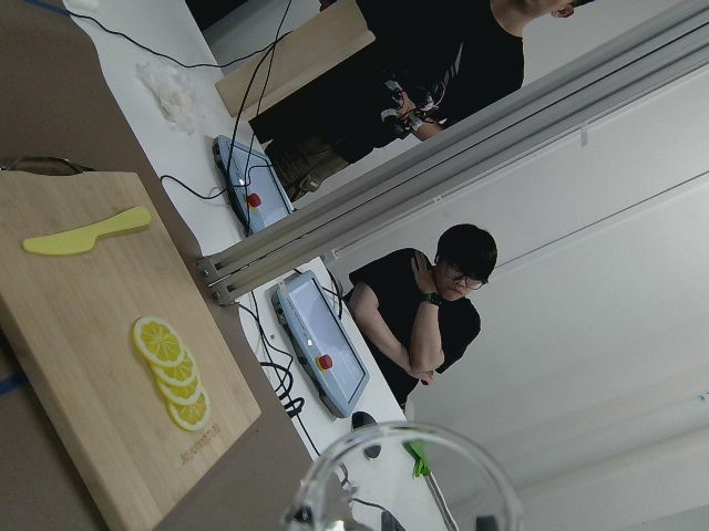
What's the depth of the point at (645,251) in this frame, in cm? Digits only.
232.5
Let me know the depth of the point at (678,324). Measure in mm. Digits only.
2358
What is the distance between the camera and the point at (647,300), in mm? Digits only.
2367
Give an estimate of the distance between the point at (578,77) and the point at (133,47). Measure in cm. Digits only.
83.8
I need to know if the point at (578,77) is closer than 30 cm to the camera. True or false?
false
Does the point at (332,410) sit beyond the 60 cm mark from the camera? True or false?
true
